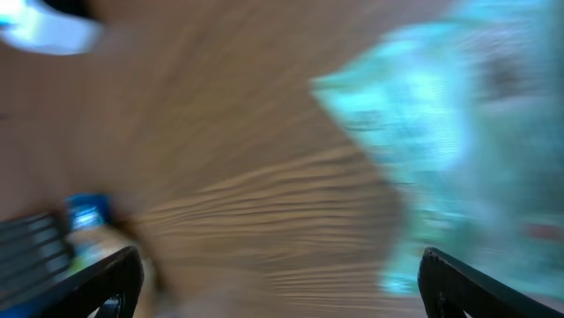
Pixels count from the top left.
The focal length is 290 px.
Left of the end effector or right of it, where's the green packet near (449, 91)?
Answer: Right.
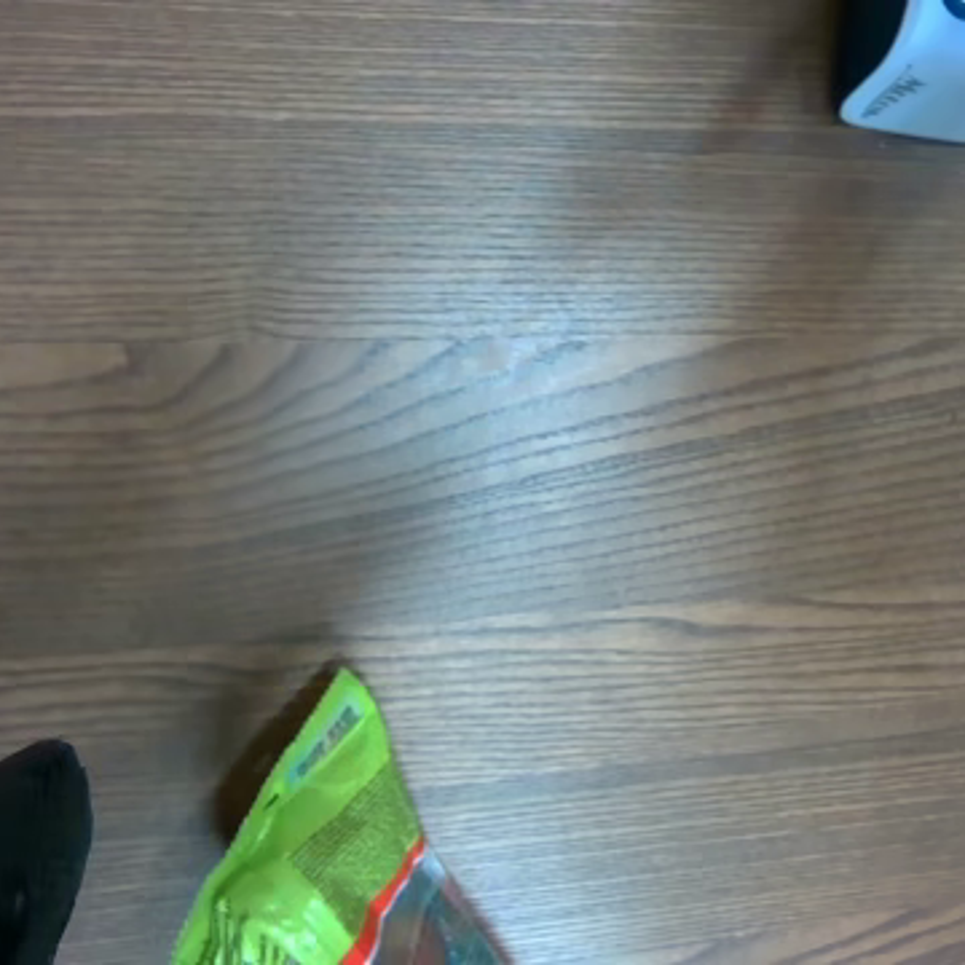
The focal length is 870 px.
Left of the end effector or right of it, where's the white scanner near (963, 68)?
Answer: Right.
